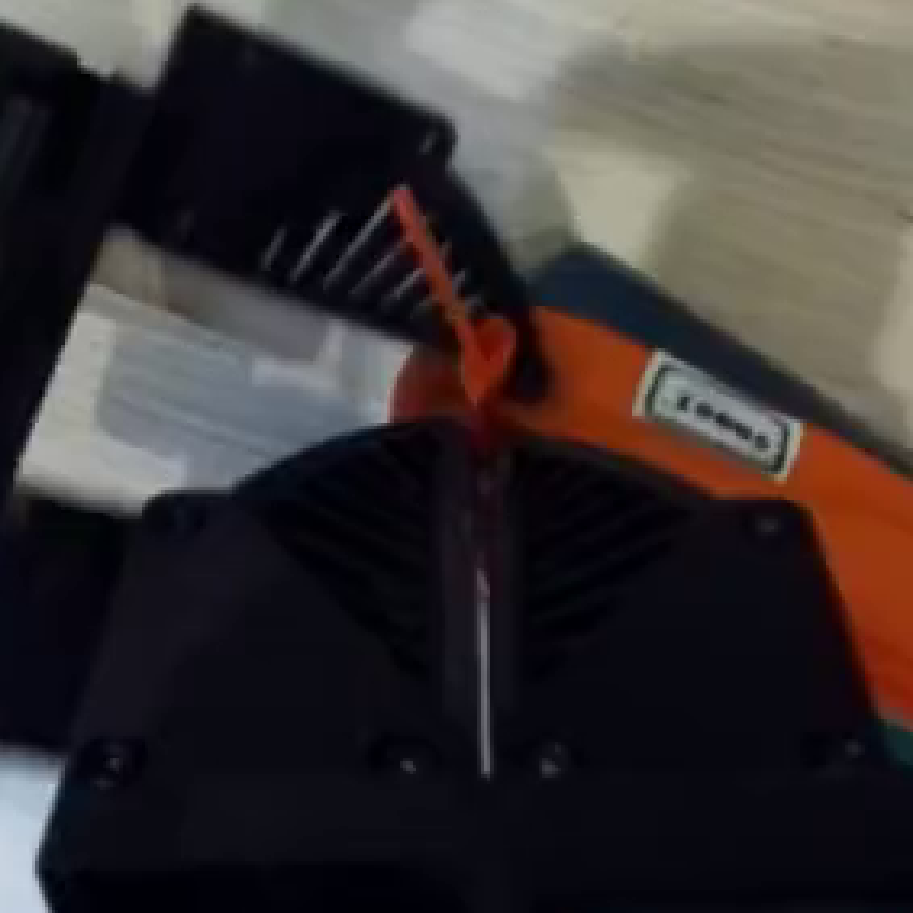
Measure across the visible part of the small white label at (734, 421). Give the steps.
Physical size ~ 3.3 cm
Opposite edges: (641, 380), (797, 449)
Size in pixels = sqrt((797 - 641)**2 + (449 - 380)**2) = 171 px
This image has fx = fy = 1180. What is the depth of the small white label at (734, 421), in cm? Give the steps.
Depth = focal length * physical size / size in pixels = 1180 * 3.3 / 171 = 22.8 cm
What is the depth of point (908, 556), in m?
0.219
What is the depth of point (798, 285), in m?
0.298
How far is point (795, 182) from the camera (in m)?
0.295
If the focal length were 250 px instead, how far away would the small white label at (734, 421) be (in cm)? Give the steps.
Depth = focal length * physical size / size in pixels = 250 * 3.3 / 171 = 4.8 cm
